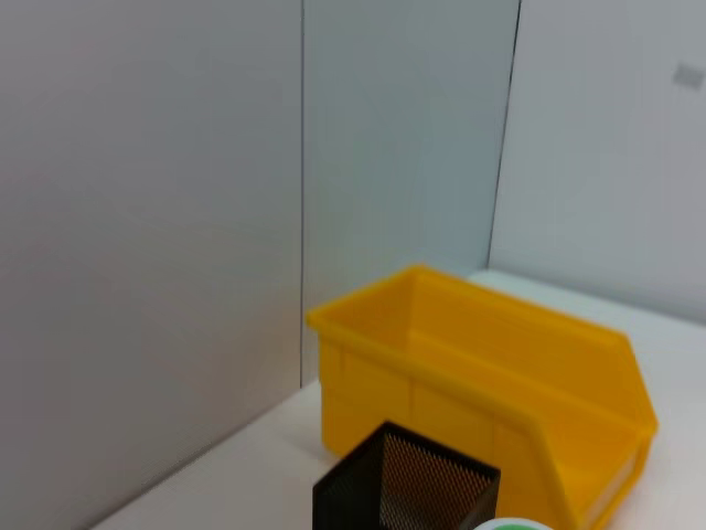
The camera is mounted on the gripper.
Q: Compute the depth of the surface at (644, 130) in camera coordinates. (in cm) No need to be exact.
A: I'd estimate 78 centimeters.
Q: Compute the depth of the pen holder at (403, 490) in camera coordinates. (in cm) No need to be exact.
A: I'd estimate 40 centimeters.
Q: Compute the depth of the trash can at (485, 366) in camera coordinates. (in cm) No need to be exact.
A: I'd estimate 55 centimeters.
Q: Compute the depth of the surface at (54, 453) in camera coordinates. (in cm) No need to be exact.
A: I'd estimate 42 centimeters.
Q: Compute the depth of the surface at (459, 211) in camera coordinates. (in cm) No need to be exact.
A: I'd estimate 82 centimeters.
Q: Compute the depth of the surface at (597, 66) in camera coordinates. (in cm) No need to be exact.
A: I'd estimate 79 centimeters.
